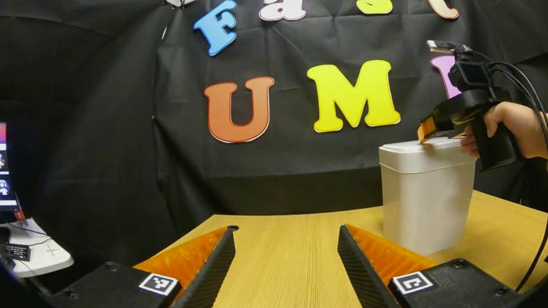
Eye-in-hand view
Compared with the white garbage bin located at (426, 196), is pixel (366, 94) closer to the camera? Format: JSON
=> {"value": false}
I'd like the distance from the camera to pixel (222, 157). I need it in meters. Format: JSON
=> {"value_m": 0.847}
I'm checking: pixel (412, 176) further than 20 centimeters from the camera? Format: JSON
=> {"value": true}
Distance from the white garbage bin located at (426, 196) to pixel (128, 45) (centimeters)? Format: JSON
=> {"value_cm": 116.3}
